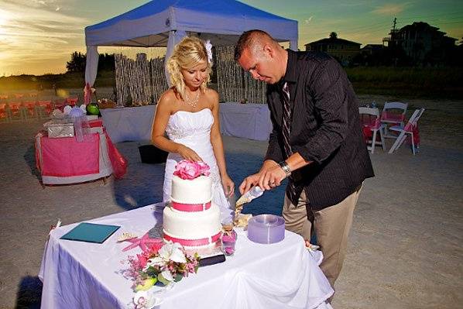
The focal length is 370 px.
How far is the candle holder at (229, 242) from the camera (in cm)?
191.0
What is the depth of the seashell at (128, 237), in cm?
207.4
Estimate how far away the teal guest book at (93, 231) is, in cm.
215.4
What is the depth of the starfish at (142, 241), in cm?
197.1
